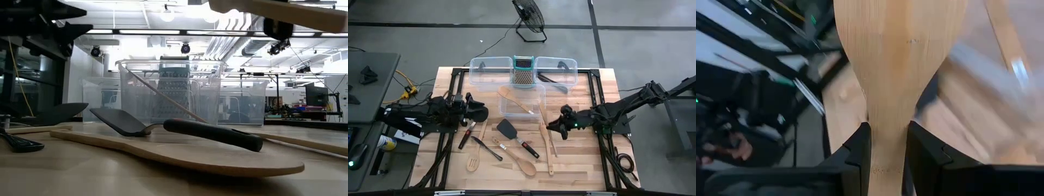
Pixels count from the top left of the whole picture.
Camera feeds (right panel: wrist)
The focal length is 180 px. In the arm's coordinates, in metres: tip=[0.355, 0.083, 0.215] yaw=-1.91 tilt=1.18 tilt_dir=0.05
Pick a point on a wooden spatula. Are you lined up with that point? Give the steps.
Wooden spatula: pixel (897, 60)
Going straight down, the gripper lands at: (890, 128)
Gap right in the image ≈ 0.027 m
Gap up in the image ≈ 0.019 m
Image right, in the arm's axes = (cos(yaw), sin(yaw)) = (cos(-1.91), sin(-1.91)) = (-0.333, -0.943)
Image up, in the arm's axes = (-sin(yaw), cos(yaw)) = (0.943, -0.333)
Move = gap right × image right + gap up × image up = 0.027 × (-0.333, -0.943) + 0.019 × (0.943, -0.333) = (0.009, -0.032) m
Goal = tip + move = (0.355, 0.083) + (0.009, -0.032) = (0.364, 0.051) m
Distance to move = √(0.009² + (-0.032)²) = 0.033 m
Lined up (within 0.02 m)? 0.033 ≥ 0.02, so no
